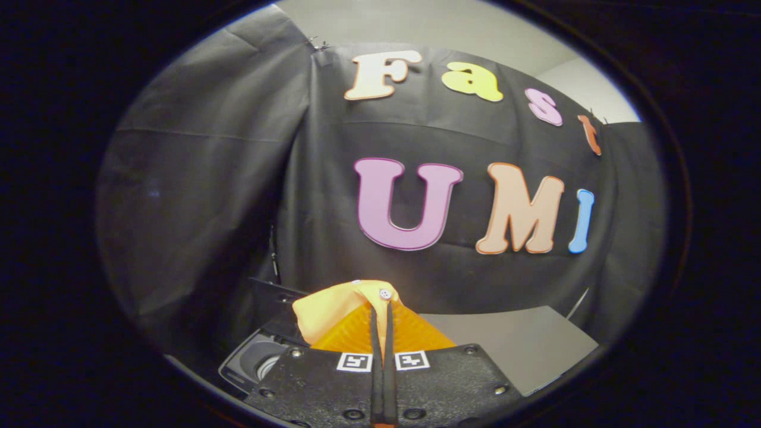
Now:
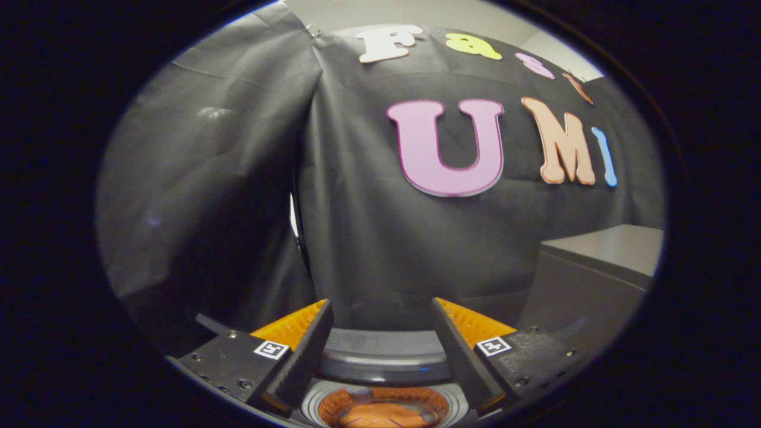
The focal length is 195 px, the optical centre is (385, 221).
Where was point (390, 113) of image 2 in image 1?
[356, 166]
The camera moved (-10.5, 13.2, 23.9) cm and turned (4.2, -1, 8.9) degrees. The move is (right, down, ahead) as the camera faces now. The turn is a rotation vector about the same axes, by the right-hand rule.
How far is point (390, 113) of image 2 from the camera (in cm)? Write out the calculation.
Match in image 1: (356, 166)
Lens distortion: too large to triangulate
Estimated depth ≈ 34.8 cm
